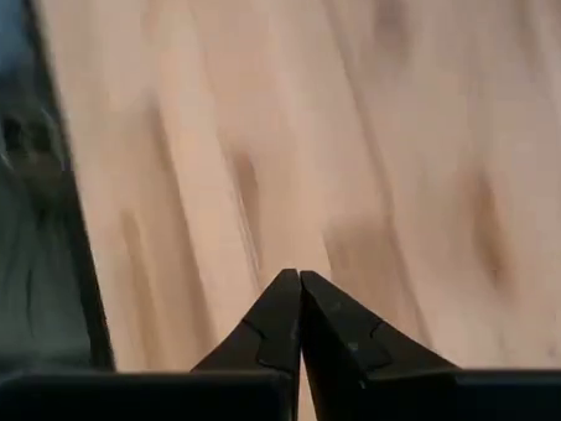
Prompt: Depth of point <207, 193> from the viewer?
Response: approx. 261 mm

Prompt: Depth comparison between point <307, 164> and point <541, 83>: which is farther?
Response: point <307, 164>

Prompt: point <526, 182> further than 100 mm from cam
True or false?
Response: true

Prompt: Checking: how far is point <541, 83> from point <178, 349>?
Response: approx. 259 mm

